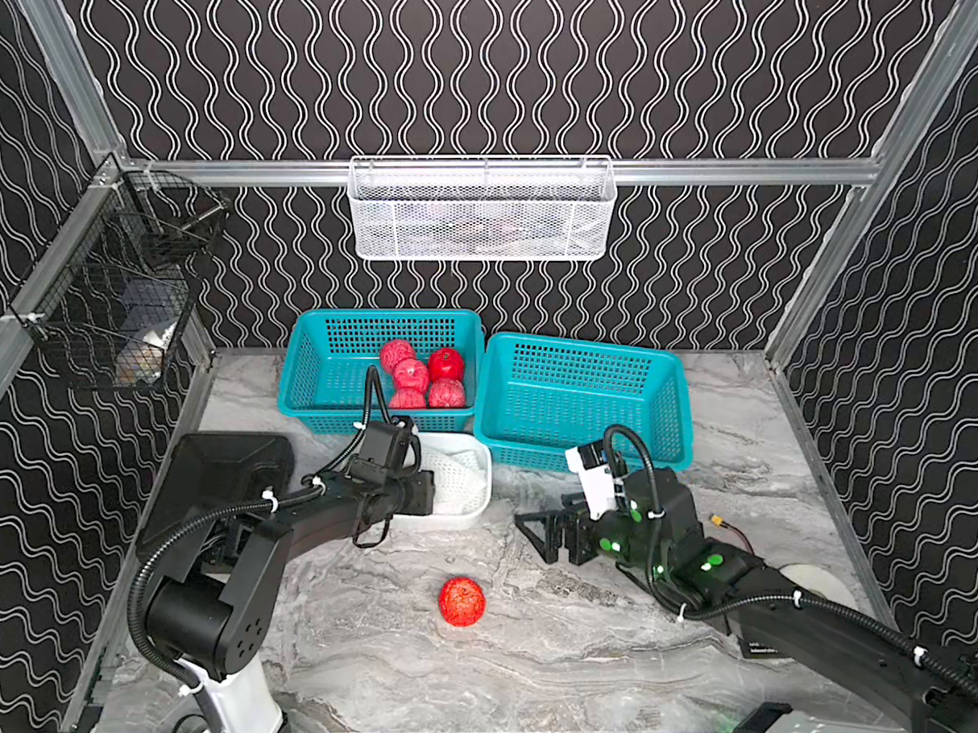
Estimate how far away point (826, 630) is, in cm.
51.4
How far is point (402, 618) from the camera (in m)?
0.890
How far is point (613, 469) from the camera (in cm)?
71.2
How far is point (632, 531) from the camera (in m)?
0.670
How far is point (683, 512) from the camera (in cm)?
63.6
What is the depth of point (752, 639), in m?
0.571
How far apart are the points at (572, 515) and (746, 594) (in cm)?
20.4
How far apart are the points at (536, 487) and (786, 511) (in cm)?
41.7
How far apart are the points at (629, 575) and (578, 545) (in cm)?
6.9
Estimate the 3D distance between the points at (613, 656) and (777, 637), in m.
0.346
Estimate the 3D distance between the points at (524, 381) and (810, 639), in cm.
71.0
